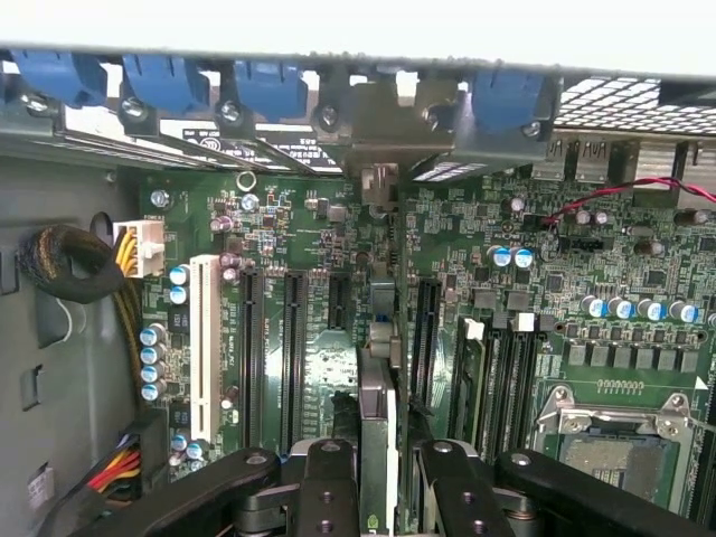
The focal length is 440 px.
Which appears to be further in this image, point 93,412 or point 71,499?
point 93,412

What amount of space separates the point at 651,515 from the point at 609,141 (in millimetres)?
142

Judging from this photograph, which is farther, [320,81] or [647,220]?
[647,220]

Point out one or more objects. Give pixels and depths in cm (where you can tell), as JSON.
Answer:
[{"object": "green motherboard", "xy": [280, 214], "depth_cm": 20.1}, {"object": "graphics card", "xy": [378, 407]}, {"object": "processor socket", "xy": [610, 448], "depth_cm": 21.2}]

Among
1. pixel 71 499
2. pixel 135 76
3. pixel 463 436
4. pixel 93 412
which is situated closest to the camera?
pixel 135 76

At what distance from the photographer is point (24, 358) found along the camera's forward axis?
0.15 metres

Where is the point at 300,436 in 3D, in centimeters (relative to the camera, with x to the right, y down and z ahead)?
(-2.8, 8.0, 21.6)

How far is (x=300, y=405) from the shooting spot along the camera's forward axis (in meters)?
0.21

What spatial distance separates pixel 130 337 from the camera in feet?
0.68

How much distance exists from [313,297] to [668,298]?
0.17 meters

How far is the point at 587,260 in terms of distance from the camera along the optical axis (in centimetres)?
20.1

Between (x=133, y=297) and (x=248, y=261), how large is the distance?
0.184 ft

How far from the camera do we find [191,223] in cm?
20.3

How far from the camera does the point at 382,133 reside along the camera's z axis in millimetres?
91

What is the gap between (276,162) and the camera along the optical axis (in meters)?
0.16

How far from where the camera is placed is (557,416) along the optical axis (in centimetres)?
21.1

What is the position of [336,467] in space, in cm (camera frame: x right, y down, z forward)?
(-0.5, 4.3, 9.7)

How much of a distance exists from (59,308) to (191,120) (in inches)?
4.51
